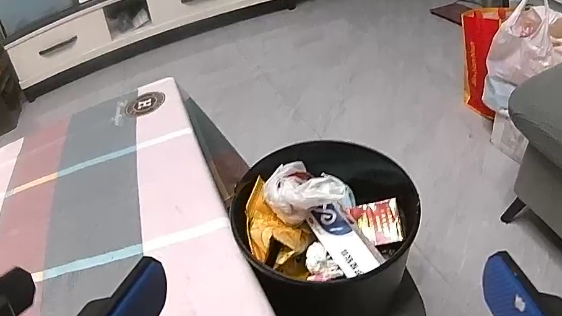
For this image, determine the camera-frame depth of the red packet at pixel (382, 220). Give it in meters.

0.469

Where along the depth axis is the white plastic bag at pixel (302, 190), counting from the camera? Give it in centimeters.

42.0

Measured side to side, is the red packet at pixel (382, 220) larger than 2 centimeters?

Yes.

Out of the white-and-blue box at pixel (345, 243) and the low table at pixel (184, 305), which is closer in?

low table

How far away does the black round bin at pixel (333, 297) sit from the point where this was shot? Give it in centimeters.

36.1

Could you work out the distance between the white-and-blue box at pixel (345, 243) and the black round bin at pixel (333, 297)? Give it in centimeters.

9.1

